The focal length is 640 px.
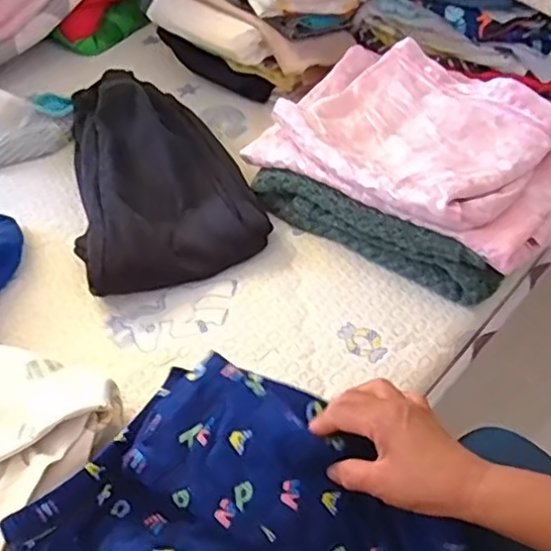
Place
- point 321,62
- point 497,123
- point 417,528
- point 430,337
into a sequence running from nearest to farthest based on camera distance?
point 417,528, point 430,337, point 497,123, point 321,62

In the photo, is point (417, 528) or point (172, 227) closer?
point (417, 528)

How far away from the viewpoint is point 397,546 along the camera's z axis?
0.48 m

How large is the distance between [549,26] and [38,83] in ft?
2.41

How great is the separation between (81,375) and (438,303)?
0.34 meters

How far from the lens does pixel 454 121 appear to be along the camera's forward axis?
2.227 feet

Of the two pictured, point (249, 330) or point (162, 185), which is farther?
point (162, 185)

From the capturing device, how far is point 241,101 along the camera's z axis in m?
0.89

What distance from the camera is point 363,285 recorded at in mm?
643

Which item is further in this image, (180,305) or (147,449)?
(180,305)

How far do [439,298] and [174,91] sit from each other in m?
0.52

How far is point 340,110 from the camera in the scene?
722mm

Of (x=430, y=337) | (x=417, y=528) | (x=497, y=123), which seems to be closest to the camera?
(x=417, y=528)

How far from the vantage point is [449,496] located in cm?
41.0

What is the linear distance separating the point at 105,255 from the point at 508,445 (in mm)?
415

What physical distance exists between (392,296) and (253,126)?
1.098ft

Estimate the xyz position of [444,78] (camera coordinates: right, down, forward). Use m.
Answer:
(0.194, -0.225, 0.739)

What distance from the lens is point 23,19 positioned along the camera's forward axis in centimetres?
96.0

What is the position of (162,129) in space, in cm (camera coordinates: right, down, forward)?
(-12.8, -16.6, 74.9)

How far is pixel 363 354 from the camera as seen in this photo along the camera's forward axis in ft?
1.91

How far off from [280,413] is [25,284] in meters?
0.34

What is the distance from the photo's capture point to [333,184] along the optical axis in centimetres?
65.8

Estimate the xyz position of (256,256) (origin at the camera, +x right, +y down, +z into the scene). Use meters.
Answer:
(-0.019, -0.019, 0.686)
